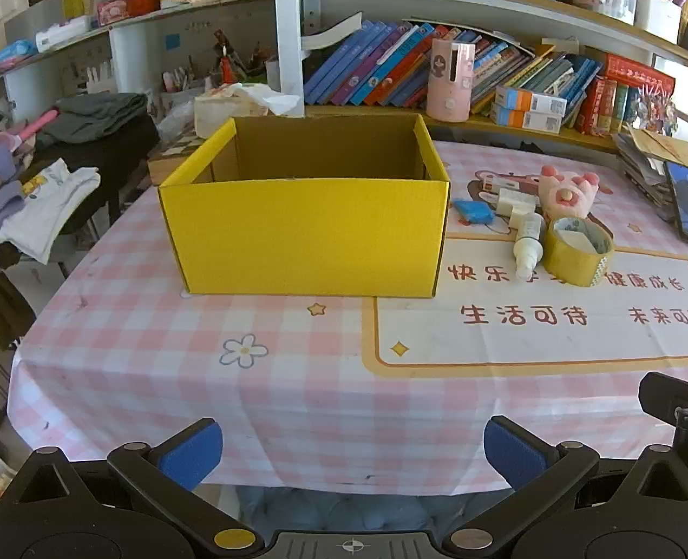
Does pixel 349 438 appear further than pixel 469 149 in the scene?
No

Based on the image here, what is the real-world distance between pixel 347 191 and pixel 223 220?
10.8 cm

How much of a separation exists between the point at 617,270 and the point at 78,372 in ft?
1.983

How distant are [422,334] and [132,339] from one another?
263 mm

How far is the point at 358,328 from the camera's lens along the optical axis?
34.3cm

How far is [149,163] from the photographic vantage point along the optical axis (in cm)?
58.2

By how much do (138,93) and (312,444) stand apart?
84.0 centimetres

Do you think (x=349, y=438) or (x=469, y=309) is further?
(x=469, y=309)

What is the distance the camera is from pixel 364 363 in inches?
12.31

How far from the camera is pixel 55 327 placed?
348mm

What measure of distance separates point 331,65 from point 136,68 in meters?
0.488

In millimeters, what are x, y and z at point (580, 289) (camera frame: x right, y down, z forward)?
(257, 5, 386)

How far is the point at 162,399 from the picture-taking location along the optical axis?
0.314 m

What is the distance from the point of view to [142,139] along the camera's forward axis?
754 millimetres

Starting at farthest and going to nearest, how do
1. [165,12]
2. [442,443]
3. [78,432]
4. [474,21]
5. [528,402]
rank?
[474,21]
[165,12]
[78,432]
[442,443]
[528,402]

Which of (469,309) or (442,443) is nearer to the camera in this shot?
(442,443)

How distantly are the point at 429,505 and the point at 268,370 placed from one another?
724 millimetres

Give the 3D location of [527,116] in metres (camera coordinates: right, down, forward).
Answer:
(0.369, -0.344, 0.720)

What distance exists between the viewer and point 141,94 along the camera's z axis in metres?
0.767

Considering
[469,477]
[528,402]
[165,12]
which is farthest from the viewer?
[165,12]

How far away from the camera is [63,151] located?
0.687 m

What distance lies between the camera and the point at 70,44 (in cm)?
69.1

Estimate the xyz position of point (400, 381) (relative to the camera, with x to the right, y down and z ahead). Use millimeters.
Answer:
(43, 77, 298)
